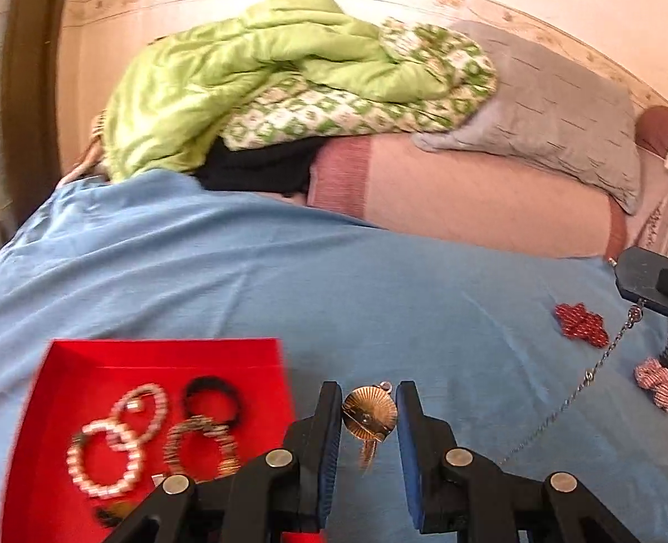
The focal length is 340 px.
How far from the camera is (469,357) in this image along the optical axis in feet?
1.19

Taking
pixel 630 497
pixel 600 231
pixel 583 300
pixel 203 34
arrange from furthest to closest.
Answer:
pixel 600 231
pixel 203 34
pixel 583 300
pixel 630 497

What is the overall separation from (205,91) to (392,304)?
51.7 centimetres

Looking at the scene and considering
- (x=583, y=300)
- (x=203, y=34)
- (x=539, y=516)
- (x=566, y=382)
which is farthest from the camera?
(x=203, y=34)

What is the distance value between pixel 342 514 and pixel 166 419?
16.1 cm

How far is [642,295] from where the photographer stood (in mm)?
88

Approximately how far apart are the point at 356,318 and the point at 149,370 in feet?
0.78

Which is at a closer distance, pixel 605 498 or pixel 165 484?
pixel 165 484

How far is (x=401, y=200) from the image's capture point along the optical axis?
2.126 ft

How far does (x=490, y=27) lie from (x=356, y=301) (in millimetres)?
754

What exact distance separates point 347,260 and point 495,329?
23.6 cm

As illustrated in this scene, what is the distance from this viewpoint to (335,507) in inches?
8.14

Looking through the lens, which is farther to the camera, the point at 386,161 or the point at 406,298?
the point at 386,161

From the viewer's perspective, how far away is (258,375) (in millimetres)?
302

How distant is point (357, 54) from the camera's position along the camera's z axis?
59.5cm

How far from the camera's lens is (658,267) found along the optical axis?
8.5cm

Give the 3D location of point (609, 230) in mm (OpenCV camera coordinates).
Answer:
(693, -126, 661)

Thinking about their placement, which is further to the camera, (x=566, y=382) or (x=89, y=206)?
(x=89, y=206)

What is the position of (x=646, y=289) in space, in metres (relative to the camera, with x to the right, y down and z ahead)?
(0.114, 0.003, 0.087)

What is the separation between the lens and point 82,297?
1.088 ft

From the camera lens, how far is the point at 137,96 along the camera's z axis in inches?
22.11

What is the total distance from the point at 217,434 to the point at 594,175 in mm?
899

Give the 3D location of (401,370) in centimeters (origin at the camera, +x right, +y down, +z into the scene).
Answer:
(6.9, 10.2, 33.7)
